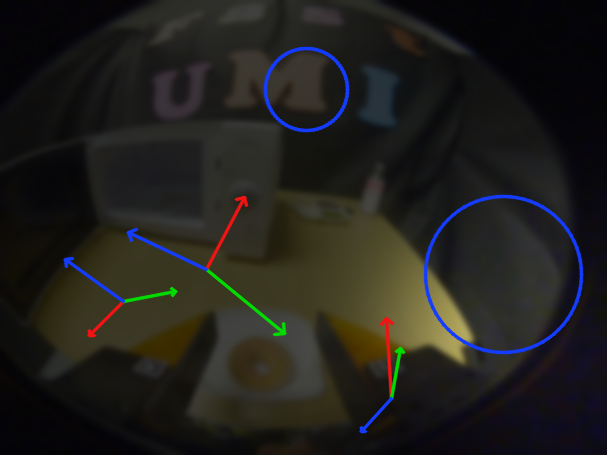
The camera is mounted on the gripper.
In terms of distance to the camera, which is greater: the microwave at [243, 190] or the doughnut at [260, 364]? The microwave.
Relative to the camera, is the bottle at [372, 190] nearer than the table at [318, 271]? No.
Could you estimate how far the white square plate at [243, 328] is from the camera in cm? 21.4 cm.
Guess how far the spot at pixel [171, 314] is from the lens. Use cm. 20.4 cm.
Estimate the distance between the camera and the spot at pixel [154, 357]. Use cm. 6.0 cm.
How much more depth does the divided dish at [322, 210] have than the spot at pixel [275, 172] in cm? 34.6 cm.
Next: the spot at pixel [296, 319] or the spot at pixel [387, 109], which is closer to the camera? The spot at pixel [296, 319].
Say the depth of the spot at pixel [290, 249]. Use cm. 41.0 cm.
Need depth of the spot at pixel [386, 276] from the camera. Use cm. 37.7 cm.
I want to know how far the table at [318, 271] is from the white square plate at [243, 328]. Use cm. 18.2 cm.
